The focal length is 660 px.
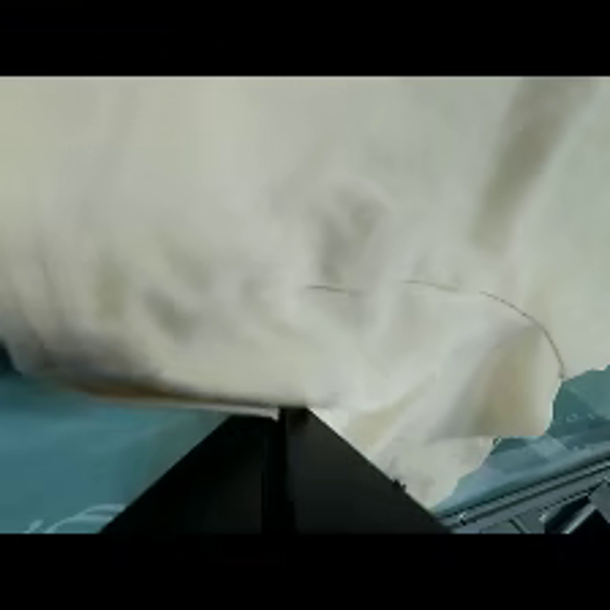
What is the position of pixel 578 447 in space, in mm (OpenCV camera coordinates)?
(210, 95, 467)

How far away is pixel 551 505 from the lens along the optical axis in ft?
1.684

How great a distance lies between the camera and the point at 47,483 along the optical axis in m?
0.168

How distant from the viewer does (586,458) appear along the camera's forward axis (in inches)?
19.86

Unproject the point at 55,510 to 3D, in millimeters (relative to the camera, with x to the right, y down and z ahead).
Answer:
(-62, 53, 177)

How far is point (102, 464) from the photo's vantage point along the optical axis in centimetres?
17.5

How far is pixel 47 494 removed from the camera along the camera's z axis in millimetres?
171

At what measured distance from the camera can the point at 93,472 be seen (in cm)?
17.6

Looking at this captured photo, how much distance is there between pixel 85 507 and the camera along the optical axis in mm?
184

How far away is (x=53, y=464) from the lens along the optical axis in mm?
164

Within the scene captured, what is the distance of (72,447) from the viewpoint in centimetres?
16.4

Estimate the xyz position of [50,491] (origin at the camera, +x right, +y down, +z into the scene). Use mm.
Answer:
(-61, 46, 171)
